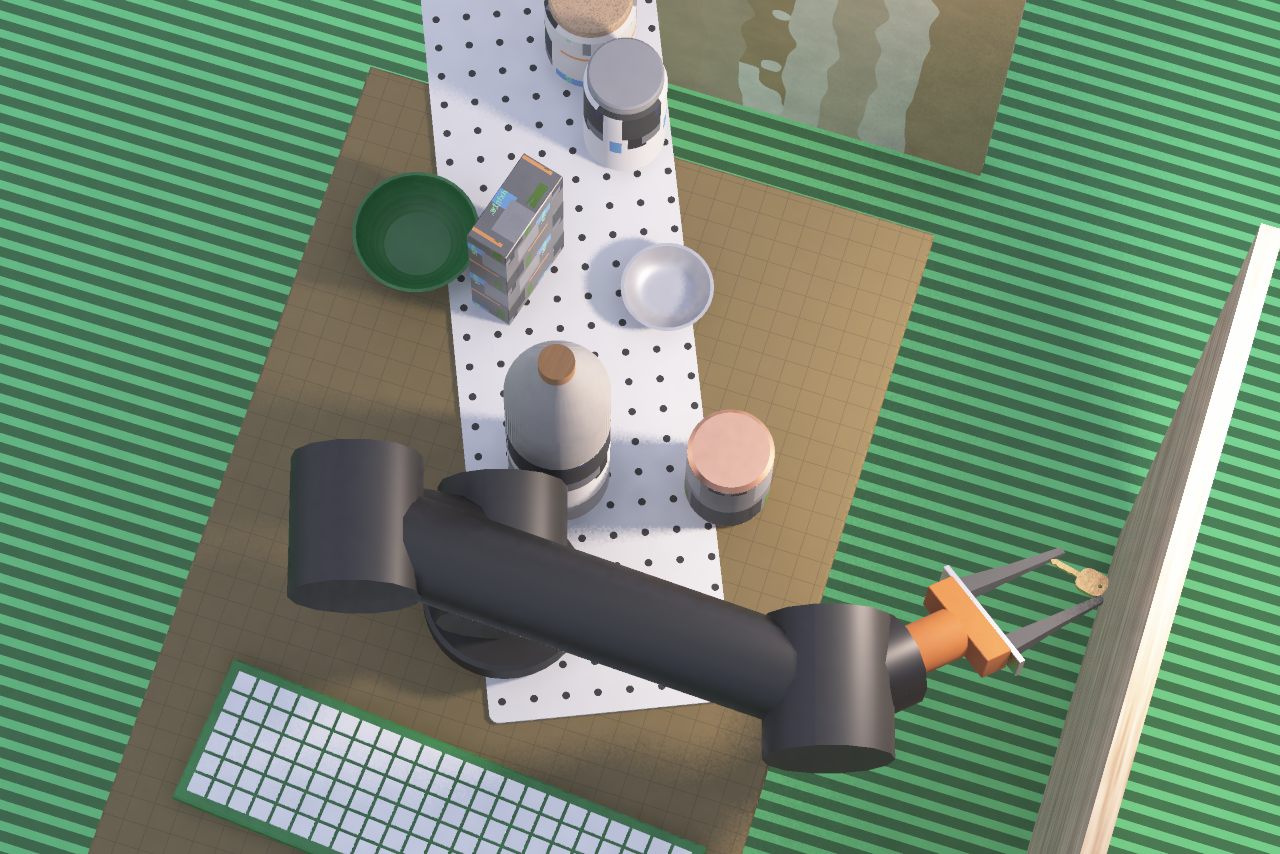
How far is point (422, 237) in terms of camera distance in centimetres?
366.2

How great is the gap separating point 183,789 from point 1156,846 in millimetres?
1207

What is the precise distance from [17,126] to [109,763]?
2.346 feet

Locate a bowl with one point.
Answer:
(414, 231)

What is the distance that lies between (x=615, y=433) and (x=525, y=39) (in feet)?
1.239

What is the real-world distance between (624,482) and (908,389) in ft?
2.881

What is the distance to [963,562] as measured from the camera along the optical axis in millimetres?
4367

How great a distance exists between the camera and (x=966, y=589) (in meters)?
3.450

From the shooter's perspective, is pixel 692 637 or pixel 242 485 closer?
pixel 692 637

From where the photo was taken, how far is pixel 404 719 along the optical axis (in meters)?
3.541

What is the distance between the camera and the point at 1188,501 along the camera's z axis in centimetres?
337.5

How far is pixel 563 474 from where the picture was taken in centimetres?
345.6

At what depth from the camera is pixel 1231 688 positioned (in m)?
4.331

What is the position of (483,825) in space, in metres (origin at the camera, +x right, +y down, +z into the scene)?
(-0.132, 0.336, 3.497)

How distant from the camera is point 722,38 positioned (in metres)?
4.357

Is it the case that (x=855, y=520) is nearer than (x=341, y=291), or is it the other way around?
(x=341, y=291)

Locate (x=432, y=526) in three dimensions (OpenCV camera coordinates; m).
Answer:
(-0.166, 0.079, 3.317)

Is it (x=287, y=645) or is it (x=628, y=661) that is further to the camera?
(x=287, y=645)
